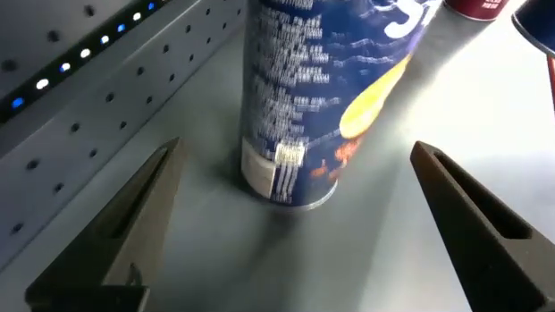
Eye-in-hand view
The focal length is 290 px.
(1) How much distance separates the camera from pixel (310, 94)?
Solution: It's 10.3 centimetres away.
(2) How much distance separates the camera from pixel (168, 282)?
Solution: It's 15.8 centimetres away.
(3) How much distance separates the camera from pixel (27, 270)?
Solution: It's 15.5 centimetres away.
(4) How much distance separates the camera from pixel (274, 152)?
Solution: It's 13.3 centimetres away.
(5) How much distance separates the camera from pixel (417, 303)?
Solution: It's 16.3 centimetres away.
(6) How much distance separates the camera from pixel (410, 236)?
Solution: It's 18.6 centimetres away.
